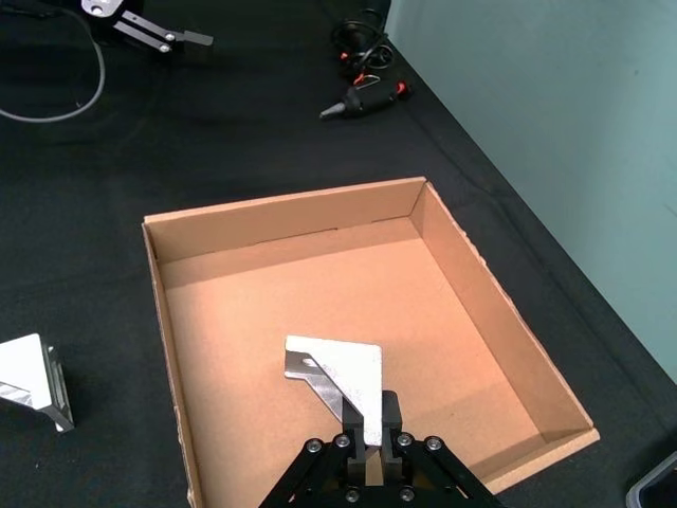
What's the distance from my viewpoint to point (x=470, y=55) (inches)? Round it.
That's 31 inches.
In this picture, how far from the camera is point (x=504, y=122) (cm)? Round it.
Roughly 74 centimeters.
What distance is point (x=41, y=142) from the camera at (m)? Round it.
0.31 meters from the camera.
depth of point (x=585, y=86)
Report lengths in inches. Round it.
Depth: 23 inches.
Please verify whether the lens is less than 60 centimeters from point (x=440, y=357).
yep
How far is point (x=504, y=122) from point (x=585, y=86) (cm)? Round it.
That's roughly 16 centimeters.
